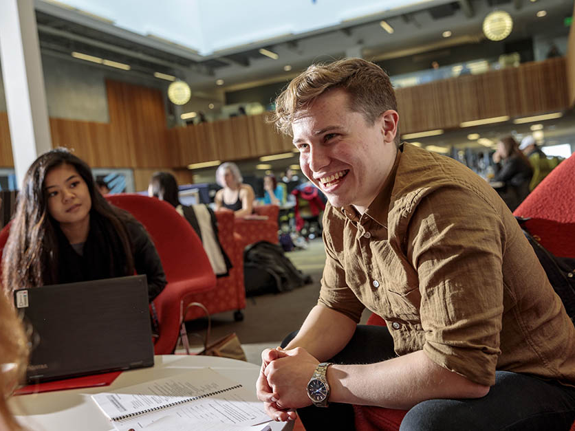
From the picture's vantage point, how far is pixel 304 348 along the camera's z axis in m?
1.34

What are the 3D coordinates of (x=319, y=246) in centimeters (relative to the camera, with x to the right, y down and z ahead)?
(63, 61, 1006)

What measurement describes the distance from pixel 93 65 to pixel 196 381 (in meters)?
13.9

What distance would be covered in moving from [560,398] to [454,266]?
40 centimetres

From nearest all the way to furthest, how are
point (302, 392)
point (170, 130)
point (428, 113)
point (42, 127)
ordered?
1. point (302, 392)
2. point (42, 127)
3. point (428, 113)
4. point (170, 130)

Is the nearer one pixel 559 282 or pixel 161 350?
pixel 559 282

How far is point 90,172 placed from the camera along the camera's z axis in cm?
219

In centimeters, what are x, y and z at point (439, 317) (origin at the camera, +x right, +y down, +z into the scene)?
(30, 20, 100)

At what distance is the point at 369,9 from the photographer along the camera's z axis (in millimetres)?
11461

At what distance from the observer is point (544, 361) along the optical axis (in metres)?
1.12

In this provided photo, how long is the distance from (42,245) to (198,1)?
1133cm

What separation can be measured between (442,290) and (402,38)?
13.6 meters

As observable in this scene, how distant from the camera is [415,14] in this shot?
12.0 m

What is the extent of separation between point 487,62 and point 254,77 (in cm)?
703

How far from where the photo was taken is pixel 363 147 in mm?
1192

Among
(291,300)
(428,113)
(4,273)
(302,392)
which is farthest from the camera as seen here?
(428,113)

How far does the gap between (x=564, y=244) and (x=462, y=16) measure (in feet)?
41.2

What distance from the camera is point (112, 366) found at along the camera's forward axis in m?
1.50

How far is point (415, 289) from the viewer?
114 cm

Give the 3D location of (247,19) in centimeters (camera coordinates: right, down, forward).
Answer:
(-96, -475, 1239)

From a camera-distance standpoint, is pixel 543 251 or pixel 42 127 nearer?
pixel 543 251

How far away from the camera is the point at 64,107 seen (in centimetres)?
1269
